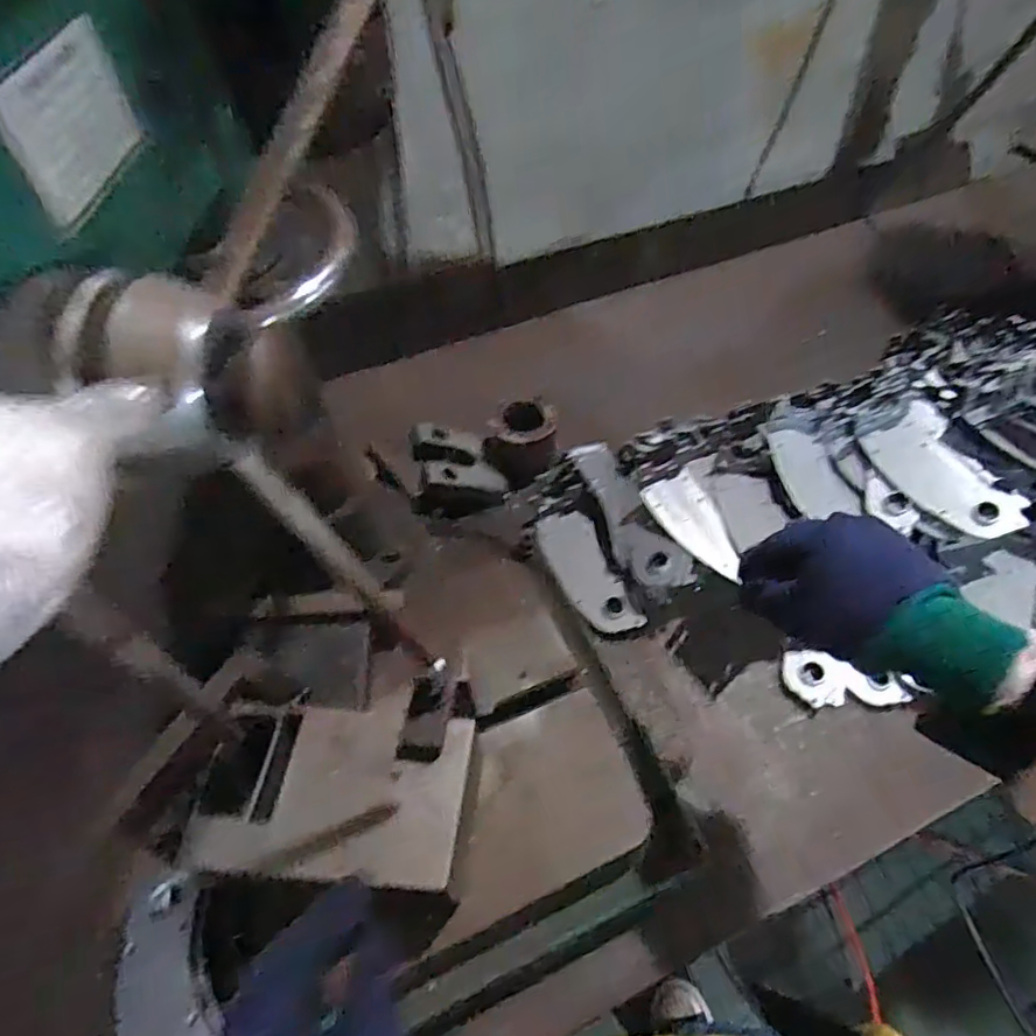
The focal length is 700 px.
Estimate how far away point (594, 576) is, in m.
0.755
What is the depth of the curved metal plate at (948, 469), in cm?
71.8
